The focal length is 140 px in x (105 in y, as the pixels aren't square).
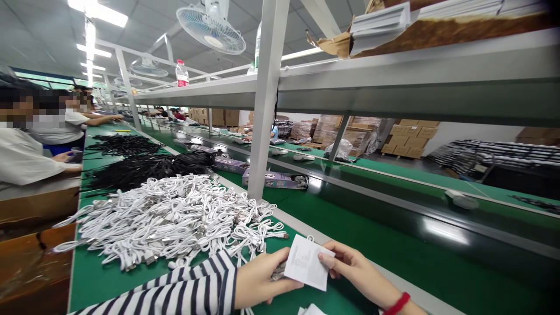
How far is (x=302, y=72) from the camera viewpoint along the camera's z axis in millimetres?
298

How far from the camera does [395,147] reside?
15.627ft

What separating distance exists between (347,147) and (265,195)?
0.748 meters

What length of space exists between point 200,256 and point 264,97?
480mm

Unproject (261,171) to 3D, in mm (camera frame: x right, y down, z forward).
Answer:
(-54, 56, 422)

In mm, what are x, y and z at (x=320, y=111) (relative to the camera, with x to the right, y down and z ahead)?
(329, -490, 1097)

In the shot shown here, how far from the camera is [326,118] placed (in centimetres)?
514.1

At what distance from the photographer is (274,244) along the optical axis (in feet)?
1.066

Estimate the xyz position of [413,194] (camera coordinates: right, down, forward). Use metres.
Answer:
(0.684, 0.250, 0.700)

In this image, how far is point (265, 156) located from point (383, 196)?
0.591m

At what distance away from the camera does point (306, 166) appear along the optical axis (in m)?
1.115

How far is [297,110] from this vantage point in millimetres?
1127

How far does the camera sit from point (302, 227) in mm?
377

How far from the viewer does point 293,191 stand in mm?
597

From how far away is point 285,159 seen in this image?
40.95 inches
